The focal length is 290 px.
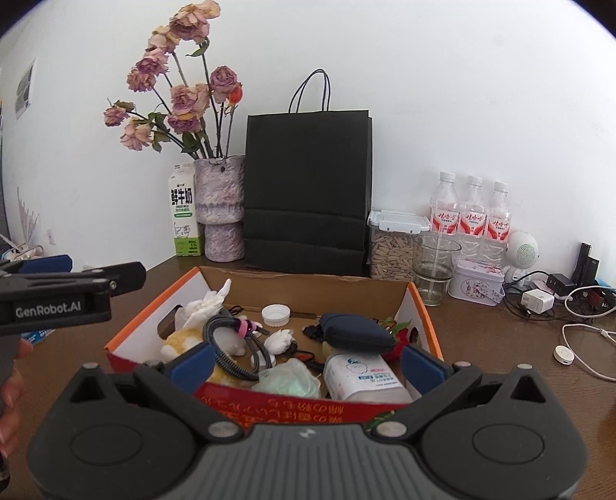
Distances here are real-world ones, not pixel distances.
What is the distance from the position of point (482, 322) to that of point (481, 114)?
0.429m

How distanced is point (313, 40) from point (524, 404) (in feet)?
2.343

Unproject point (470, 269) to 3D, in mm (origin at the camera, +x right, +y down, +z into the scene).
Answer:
(295, -16, 466)

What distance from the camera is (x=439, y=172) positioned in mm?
534

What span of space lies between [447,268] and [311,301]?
0.236 meters

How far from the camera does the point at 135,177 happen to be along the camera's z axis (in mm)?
764

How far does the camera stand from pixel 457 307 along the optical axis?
461 mm

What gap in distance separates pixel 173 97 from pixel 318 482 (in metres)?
0.585

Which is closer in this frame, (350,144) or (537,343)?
(537,343)

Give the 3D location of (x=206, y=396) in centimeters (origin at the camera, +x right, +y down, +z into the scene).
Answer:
(-8.8, 10.2, 21.9)

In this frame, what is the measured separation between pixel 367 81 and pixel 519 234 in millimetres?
460

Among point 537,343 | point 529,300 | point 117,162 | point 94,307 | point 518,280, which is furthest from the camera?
point 117,162

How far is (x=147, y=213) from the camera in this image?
31.55 inches

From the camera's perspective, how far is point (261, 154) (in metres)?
0.526

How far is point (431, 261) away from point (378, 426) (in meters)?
0.451

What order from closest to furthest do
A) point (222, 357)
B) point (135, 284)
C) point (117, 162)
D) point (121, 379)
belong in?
point (121, 379) < point (135, 284) < point (222, 357) < point (117, 162)

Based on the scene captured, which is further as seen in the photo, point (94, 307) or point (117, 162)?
point (117, 162)

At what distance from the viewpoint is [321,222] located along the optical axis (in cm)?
53.8

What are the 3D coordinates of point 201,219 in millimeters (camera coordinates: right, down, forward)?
(-240, -130, 597)

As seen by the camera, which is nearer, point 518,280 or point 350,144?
point 350,144

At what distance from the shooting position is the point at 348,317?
0.320 m

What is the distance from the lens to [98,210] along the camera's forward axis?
0.880 meters

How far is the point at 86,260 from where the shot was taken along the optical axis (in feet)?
3.373
